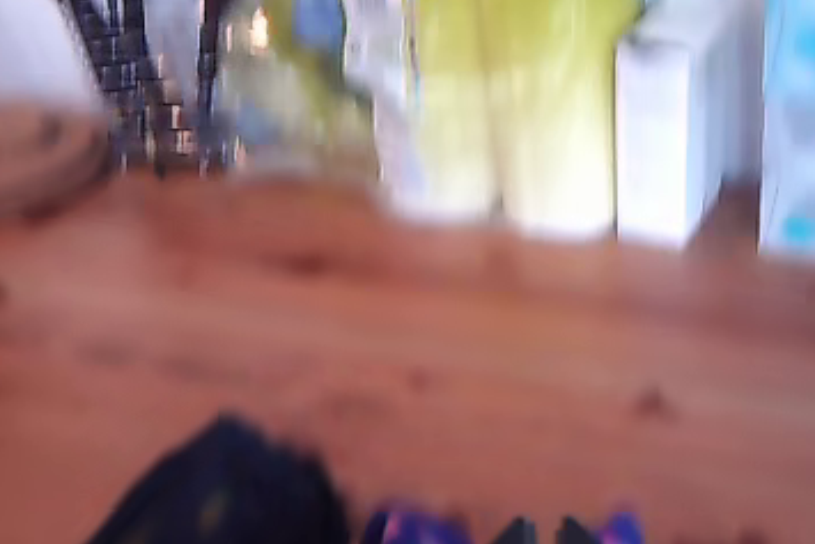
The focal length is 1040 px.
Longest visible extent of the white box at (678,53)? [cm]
17.9 centimetres.

